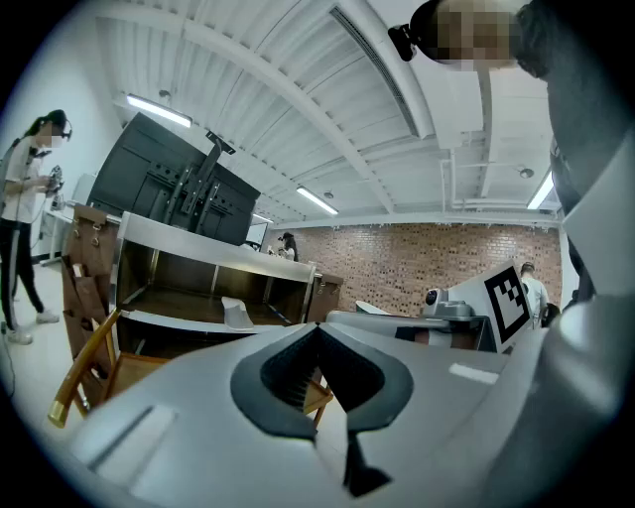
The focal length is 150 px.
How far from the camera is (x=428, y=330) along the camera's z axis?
97 mm

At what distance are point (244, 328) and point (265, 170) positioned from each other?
341.4 cm

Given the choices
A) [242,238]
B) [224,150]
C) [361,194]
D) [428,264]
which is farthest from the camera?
[361,194]

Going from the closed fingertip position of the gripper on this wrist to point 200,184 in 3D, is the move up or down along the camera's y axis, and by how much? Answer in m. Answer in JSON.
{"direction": "up", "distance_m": 0.506}

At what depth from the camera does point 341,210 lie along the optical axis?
14.286ft

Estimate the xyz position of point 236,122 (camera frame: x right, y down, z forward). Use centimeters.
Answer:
(-127.1, -205.2, 173.9)

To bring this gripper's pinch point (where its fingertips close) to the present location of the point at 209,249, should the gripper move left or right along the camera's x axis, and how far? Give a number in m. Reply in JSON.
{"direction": "left", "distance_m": 0.352}

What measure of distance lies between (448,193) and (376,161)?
152.3cm

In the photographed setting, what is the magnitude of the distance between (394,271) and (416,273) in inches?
17.94

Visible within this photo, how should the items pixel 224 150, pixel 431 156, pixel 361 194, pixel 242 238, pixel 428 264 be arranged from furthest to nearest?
pixel 361 194, pixel 428 264, pixel 431 156, pixel 242 238, pixel 224 150

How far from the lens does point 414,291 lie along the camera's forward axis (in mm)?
2599

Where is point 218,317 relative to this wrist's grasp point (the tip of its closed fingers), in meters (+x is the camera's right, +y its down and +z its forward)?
(-0.409, 0.213, 0.406)

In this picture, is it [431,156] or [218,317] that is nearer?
[218,317]

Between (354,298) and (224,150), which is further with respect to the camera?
(354,298)

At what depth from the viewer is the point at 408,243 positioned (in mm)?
2915

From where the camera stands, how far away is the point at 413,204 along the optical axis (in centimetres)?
298.9

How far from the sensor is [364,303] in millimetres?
3214

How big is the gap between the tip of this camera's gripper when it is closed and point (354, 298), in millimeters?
3598

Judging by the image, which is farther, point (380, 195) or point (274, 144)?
point (380, 195)

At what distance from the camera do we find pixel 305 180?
323.5 centimetres

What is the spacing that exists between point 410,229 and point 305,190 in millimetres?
2394

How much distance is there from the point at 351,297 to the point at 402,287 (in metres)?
1.214

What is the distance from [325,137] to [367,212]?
228.7cm

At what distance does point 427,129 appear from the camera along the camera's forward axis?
1.075 meters

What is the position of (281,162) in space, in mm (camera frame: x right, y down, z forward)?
(-738, -1850, 2743)

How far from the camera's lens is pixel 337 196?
11.808ft

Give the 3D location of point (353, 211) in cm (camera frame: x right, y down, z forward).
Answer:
(102.3, -115.7, 408.7)
